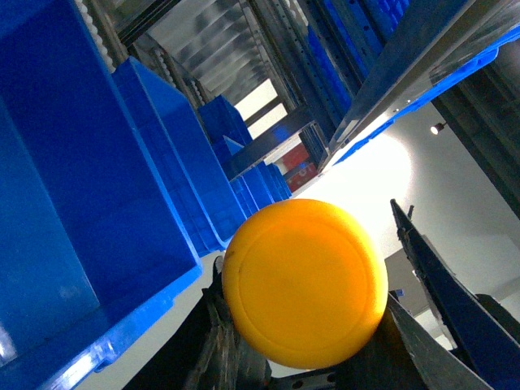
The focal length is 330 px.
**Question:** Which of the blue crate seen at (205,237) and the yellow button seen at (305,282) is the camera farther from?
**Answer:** blue crate

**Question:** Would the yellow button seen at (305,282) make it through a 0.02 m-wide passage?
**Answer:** No

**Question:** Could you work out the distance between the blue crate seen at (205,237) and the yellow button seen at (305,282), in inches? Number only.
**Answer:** 20.7

